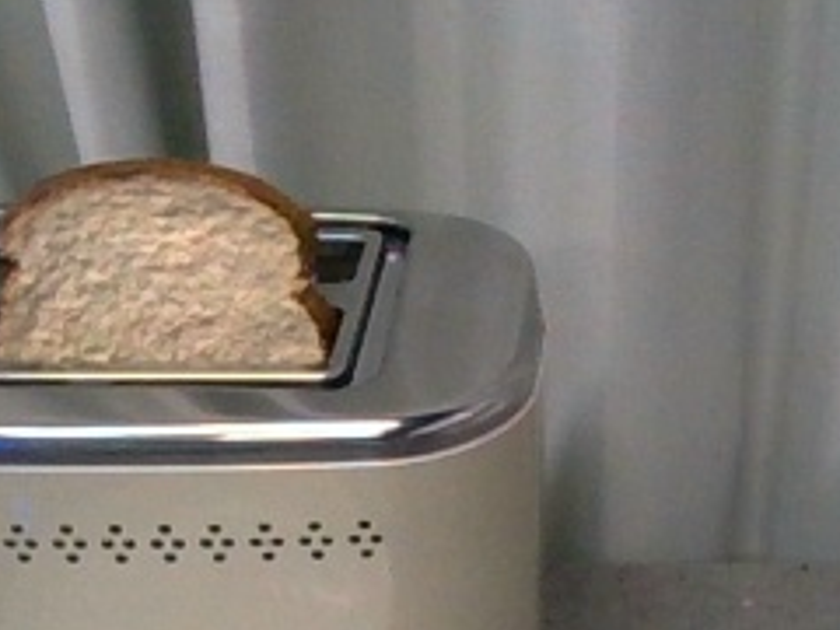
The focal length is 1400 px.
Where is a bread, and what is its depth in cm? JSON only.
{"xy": [141, 260], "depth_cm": 40.1}
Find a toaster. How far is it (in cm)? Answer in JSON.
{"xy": [89, 628], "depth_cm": 39.8}
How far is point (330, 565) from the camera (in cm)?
38.7
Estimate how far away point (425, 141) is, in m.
0.580
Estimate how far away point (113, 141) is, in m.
0.534
